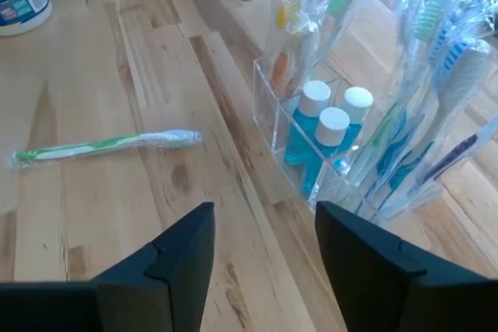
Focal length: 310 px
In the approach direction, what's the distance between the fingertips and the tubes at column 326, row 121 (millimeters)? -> It's 125 mm.
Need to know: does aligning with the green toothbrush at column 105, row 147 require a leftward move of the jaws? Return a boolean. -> True
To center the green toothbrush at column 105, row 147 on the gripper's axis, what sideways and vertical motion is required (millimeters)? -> You'd move 151 mm to the left and 46 mm down.
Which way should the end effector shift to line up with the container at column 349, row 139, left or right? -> My answer: right.
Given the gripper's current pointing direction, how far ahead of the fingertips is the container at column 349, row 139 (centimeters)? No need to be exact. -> Roughly 14 cm ahead of the tips.
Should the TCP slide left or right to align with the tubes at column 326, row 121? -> Easy: right.
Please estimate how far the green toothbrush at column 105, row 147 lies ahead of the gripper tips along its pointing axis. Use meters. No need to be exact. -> I'd say 0.21 m.
